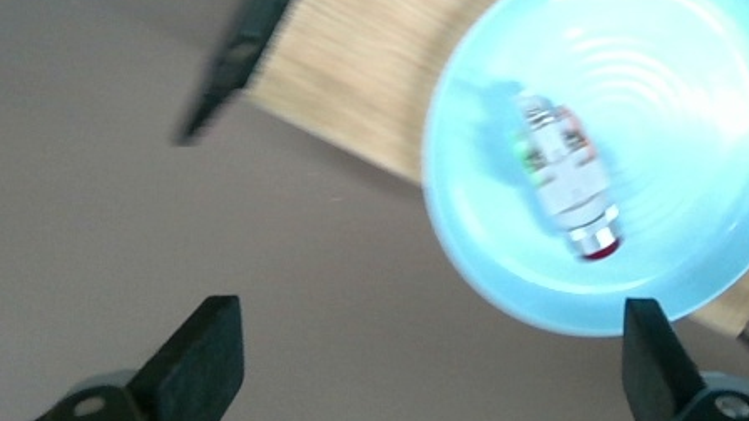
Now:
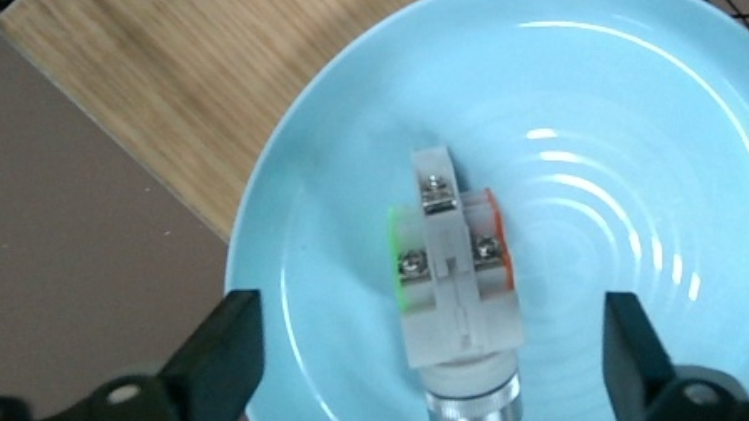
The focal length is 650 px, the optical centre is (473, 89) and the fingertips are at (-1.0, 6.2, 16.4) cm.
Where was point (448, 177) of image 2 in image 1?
[539, 104]
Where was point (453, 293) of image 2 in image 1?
[561, 169]
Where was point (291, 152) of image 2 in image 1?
[443, 119]
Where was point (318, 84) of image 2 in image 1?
[446, 74]
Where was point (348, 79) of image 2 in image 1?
[463, 66]
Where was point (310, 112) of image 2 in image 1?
[447, 93]
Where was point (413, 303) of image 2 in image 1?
[540, 181]
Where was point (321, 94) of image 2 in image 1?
[451, 80]
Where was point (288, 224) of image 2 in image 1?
[453, 161]
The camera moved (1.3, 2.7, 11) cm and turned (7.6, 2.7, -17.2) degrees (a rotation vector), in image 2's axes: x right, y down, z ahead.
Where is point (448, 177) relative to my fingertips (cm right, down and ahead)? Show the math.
Match in image 1: (539, 104)
Lens distortion: small
With the camera's turn undone = (539, 104) rotated by (-7.6, -2.7, 17.2) degrees = (489, 204)
Disparity in x = 489 - 448 = 41 px
Pixels from centre = 489 - 473 = 16 px
Depth = (focal length × move right - pixels from centre × move ahead) / disparity = (650 × 1.3 - 16 × 11) / 41 = (845 - 176) / 41 = 669 / 41 = 16.3 cm
Right of the camera = (x - centre x) × depth / focal length = (448 - 473) × 16.3 / 650 = -0.6 cm
Down from the camera = (y - centre y) × depth / focal length = (177 - 89) × 16.3 / 650 = 2.2 cm
From the fingertips = (right, down, depth) - fingertips = (-0.6, 2.2, 16.3) - (-1.0, 6.2, 16.4) = (0.4, -4.0, -0.1) cm
Between the fingers? no
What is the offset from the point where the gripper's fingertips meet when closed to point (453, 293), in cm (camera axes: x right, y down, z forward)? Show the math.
Match in image 1: (561, 169)
Lens distortion: small
With the camera's turn undone = (561, 169) rotated by (-7.6, -2.7, 17.2) degrees = (491, 275)
Disparity in x = 491 - 453 = 38 px
Pixels from centre = 491 - 473 = 18 px
Depth = (focal length × move right - pixels from centre × move ahead) / disparity = (650 × 1.3 - 18 × 11) / 38 = (845 - 198) / 38 = 647 / 38 = 17.0 cm
Right of the camera = (x - centre x) × depth / focal length = (453 - 473) × 17.0 / 650 = -0.5 cm
Down from the camera = (y - centre y) × depth / focal length = (293 - 89) × 17.0 / 650 = 5.3 cm
From the fingertips = (right, down, depth) - fingertips = (-0.5, 5.3, 17.0) - (-1.0, 6.2, 16.4) = (0.5, -0.9, 0.6) cm
Between the fingers? maybe
